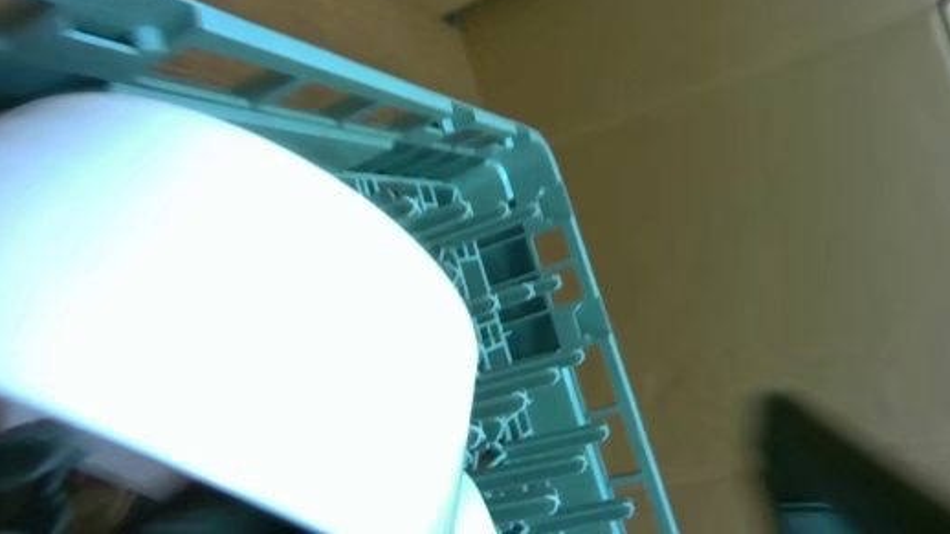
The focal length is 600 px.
How much distance separates the camera from the grey dish rack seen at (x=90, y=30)? Round it. Answer in a sentence.

The camera is separated from the grey dish rack by 17 cm.

sideways and vertical correction to aim the gripper at the grey dish rack? Round it. Answer in a sentence.

The alignment correction needed for the grey dish rack in the gripper's frame is 14 cm left and 4 cm up.

